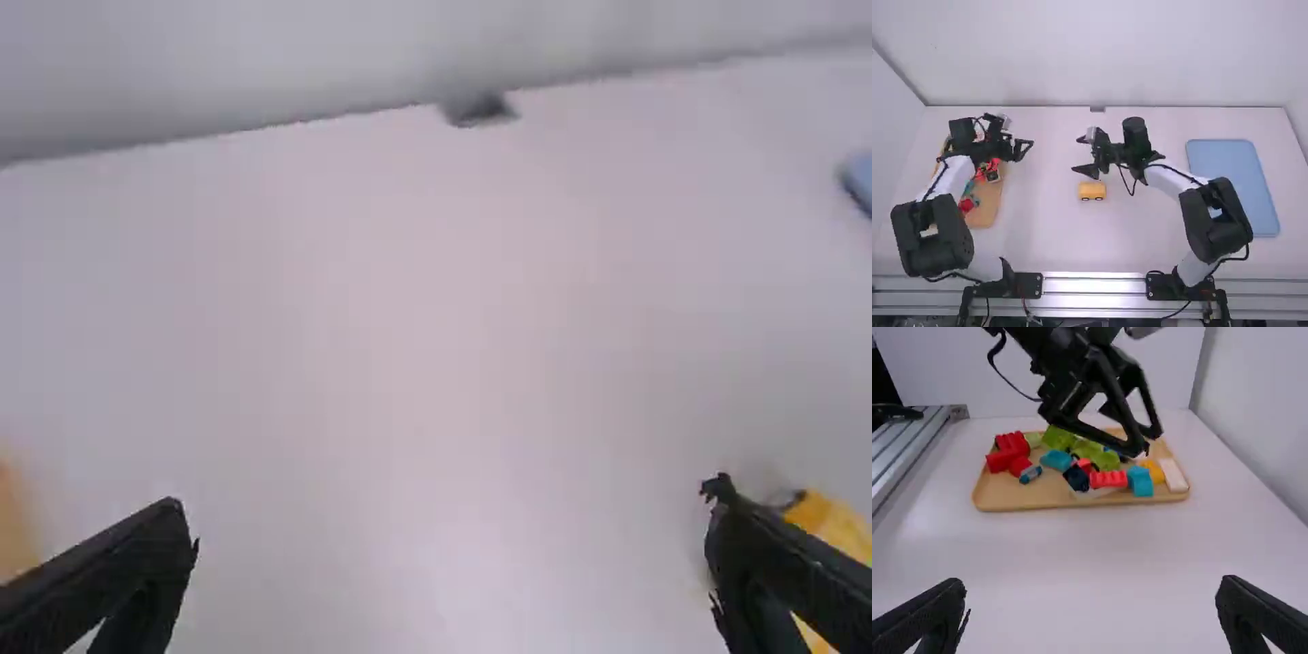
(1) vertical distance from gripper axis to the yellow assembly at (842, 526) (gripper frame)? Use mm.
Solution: 148 mm down.
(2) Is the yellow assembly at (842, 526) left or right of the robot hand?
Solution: Right.
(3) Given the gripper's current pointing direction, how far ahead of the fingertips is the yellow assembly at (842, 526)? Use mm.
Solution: 141 mm.
